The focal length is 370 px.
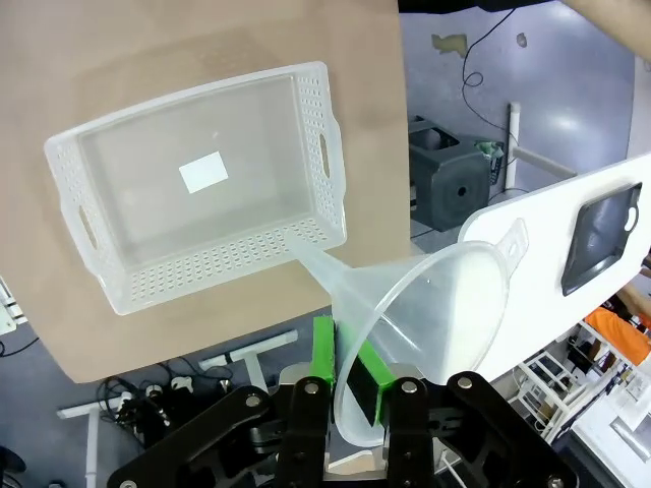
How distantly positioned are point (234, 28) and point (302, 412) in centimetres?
39.3

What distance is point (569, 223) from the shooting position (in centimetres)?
76.7

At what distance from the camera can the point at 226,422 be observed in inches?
3.60

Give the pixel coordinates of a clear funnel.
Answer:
[428, 315]

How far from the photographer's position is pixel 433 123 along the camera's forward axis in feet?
4.930

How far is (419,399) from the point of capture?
0.099 m

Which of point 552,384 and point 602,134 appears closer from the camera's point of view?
point 602,134

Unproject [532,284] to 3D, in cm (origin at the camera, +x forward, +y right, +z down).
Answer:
(81.1, 50.3, 8.5)

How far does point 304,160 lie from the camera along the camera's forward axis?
0.451 m

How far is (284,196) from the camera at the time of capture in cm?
46.3

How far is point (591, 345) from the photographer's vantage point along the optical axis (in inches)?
114.43

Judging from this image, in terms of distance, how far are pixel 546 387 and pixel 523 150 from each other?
6.814 feet

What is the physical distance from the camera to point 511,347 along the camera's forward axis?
917mm

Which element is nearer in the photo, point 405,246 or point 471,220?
point 405,246

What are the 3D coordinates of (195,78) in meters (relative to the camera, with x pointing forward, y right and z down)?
(0.357, -0.145, -0.188)

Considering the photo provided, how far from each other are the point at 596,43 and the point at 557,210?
2068mm

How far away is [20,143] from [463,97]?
5.579 feet

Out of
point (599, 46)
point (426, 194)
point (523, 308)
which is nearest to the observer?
point (523, 308)
